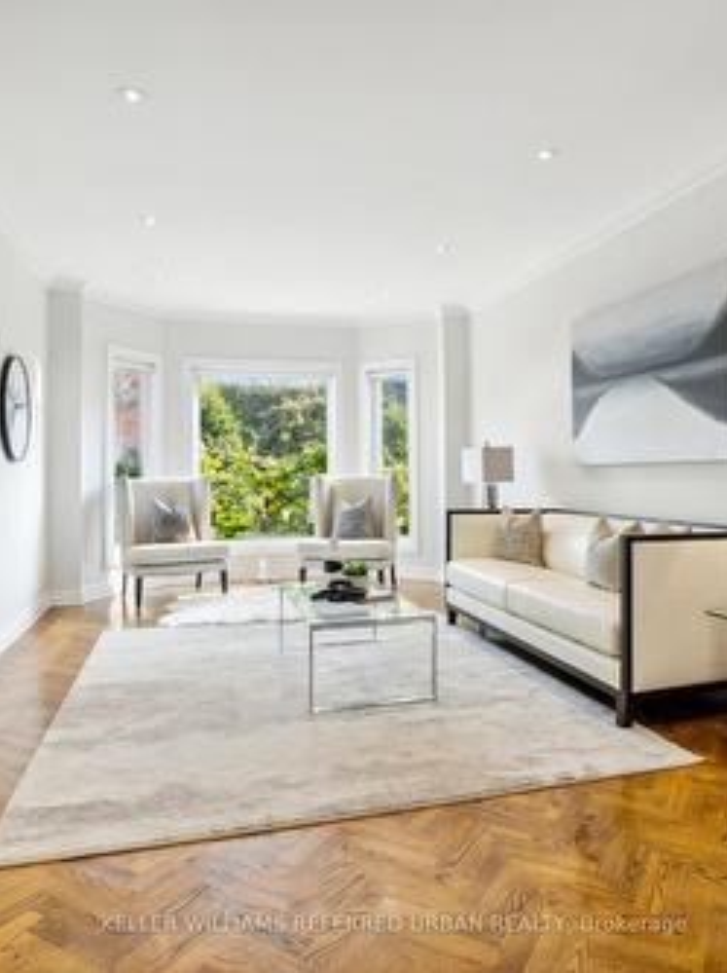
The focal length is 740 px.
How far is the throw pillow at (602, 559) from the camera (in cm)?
372.3
